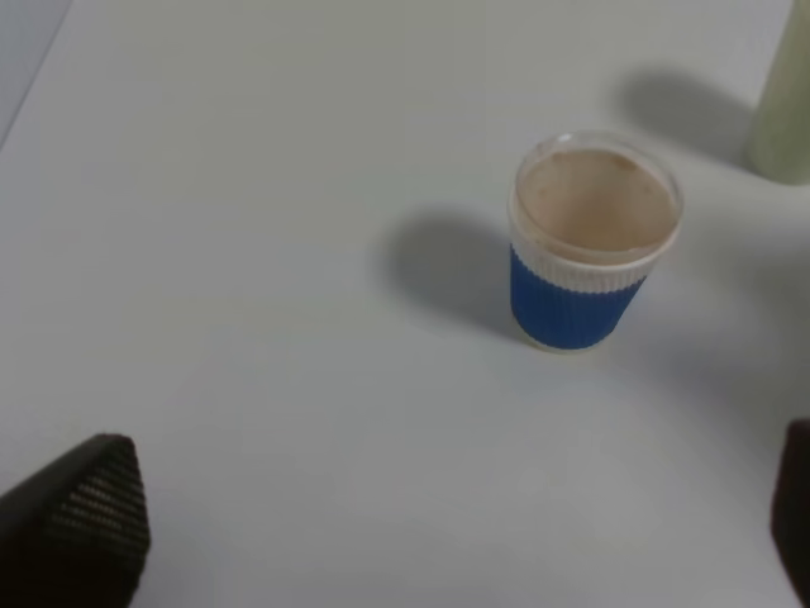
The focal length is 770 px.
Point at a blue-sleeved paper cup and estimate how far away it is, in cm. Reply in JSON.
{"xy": [589, 253], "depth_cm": 32.7}
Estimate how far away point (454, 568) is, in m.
0.33
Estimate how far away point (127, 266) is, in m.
0.45
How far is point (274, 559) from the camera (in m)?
0.34
